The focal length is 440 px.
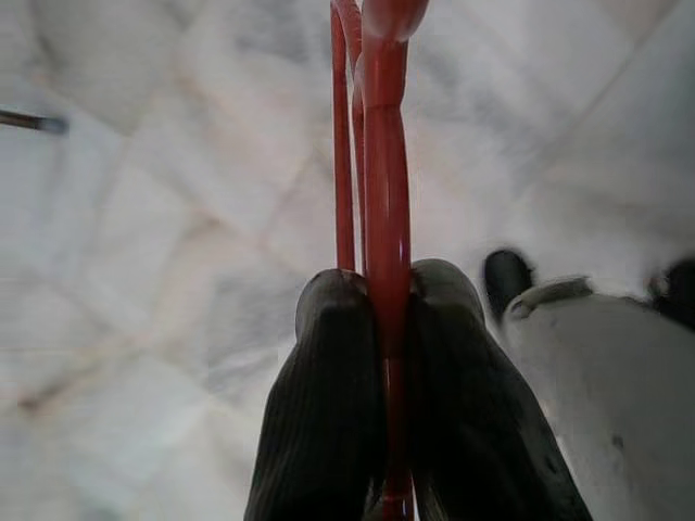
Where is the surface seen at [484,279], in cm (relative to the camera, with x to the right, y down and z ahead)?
(18.6, 2.8, 61.8)

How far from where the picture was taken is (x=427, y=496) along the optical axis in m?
0.07

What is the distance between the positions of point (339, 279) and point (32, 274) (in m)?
0.97

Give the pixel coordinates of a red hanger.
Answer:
[369,164]

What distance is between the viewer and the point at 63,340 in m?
0.84

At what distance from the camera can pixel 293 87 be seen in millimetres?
629

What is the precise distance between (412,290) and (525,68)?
23.44 inches

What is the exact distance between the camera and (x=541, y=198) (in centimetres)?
59.2

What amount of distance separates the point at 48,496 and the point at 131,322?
1.360 feet

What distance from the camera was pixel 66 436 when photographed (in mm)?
856

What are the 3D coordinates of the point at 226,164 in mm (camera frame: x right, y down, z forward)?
(-192, -146, 680)

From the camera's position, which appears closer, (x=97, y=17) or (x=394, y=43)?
(x=394, y=43)

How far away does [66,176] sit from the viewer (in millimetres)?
826

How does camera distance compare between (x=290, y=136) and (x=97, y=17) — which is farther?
(x=97, y=17)

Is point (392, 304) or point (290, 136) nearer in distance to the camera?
point (392, 304)

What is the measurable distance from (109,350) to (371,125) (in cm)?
89.7

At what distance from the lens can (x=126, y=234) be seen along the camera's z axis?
79.7 cm

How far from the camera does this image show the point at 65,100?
832mm
